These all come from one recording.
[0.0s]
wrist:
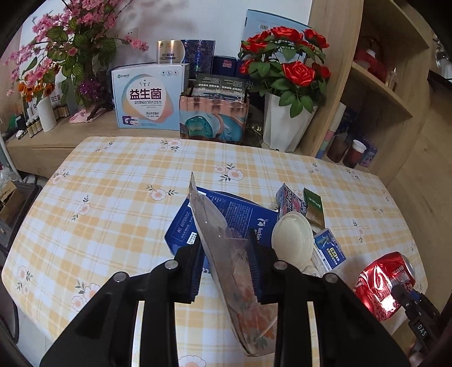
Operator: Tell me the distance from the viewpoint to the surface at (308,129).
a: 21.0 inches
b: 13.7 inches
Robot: a
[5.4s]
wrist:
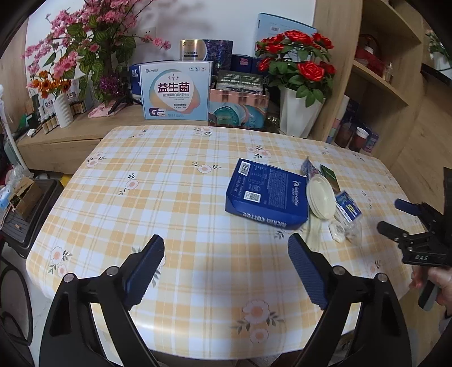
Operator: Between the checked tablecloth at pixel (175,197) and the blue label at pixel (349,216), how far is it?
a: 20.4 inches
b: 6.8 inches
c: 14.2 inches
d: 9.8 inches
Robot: c
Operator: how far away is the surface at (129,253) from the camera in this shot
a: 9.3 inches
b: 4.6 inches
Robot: a
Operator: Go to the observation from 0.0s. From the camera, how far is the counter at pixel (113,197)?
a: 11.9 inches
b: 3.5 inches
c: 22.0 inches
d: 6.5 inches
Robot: a
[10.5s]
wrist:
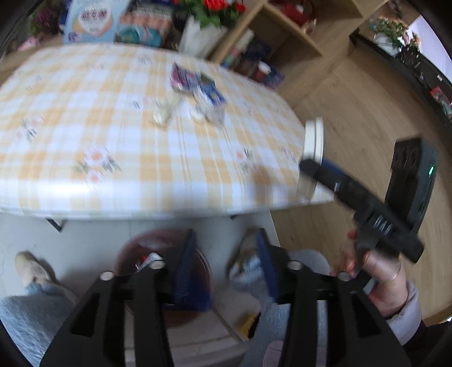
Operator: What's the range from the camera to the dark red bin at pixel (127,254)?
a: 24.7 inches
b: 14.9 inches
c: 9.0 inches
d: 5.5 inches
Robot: b
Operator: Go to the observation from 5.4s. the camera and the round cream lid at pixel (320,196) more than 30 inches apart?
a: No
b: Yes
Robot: a
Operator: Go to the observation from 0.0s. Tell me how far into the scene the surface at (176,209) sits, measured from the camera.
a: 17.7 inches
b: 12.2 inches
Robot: b
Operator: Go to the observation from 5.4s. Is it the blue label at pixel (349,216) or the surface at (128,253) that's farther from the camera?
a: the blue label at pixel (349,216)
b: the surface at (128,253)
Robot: a
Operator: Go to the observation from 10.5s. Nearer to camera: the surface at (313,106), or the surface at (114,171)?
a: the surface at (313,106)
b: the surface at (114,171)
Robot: b
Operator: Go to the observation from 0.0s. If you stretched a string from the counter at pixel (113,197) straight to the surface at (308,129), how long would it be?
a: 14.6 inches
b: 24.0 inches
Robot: b
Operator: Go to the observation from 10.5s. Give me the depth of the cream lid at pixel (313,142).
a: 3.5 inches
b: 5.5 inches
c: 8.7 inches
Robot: b
